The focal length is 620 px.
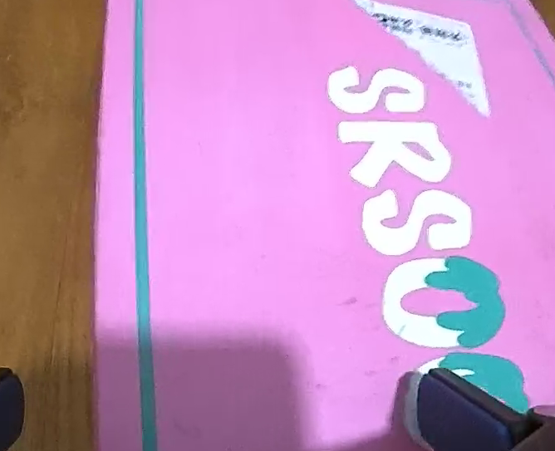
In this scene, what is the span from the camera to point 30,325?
27.0 cm

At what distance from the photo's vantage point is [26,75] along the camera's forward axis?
0.353m

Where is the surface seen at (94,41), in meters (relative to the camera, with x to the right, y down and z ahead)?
(-0.115, -0.119, 0.375)

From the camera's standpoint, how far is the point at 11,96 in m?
0.343

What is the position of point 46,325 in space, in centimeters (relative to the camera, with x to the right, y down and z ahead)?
(-10.6, 4.6, 27.1)

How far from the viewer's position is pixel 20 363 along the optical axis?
0.848 ft

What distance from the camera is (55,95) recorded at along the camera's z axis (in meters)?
0.347

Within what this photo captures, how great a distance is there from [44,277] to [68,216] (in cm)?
3.7

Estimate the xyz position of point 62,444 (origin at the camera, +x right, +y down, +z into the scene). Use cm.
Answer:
(-9.0, 9.4, 24.2)

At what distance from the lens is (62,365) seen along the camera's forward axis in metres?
0.262

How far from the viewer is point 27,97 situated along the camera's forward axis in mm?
343

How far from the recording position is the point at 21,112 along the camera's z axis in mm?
336

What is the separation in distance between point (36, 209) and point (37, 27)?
150 millimetres

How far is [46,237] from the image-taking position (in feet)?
0.969
